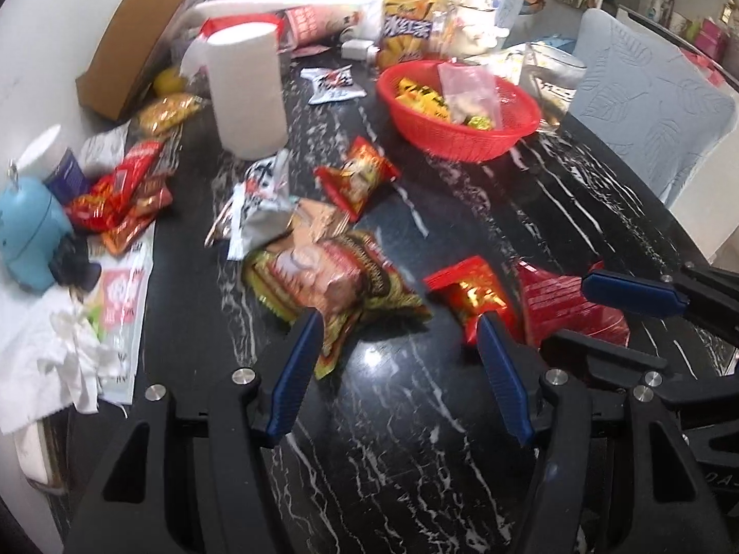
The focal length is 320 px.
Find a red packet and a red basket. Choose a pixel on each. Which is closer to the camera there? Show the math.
Red packet: at (468, 285), depth ~ 19.8 cm
Red basket: at (437, 137), depth ~ 27.8 cm
Comparison: 19.8 < 27.8
Closer: red packet
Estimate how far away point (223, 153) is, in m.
0.304
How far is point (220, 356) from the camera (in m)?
0.172
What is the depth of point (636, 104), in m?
0.504
